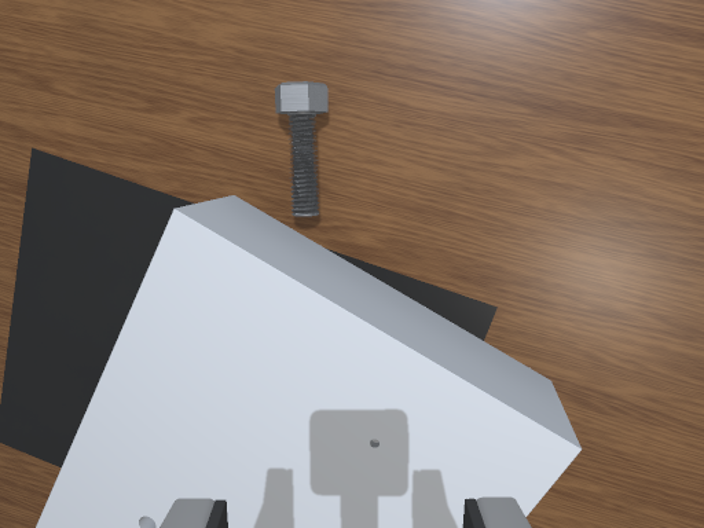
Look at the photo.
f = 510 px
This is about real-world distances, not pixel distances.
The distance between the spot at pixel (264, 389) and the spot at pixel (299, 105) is 142 mm.
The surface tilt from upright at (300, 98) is 89 degrees.
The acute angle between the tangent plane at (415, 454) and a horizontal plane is 0 degrees.
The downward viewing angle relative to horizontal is 73 degrees.
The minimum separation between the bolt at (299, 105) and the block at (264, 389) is 11 mm.
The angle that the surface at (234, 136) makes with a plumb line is 90 degrees.
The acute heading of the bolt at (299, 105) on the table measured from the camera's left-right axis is 89 degrees.
